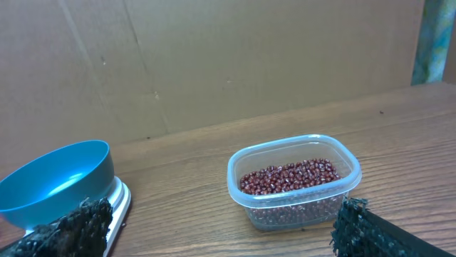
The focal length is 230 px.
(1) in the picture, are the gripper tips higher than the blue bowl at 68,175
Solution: No.
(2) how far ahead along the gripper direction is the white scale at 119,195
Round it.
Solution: About 22 cm, forward only.
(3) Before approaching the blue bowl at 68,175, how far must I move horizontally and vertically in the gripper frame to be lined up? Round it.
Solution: The sideways and vertical offset from the gripper's axis to the blue bowl at 68,175 is 29 cm left and 18 cm down.
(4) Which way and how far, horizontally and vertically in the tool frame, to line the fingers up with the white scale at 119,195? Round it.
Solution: To line the gripper up with the white scale at 119,195 in its own frame, it should move 18 cm left and 19 cm down.
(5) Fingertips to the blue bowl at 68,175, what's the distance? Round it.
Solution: 44 cm.
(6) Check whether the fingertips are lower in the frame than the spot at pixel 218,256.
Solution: No.
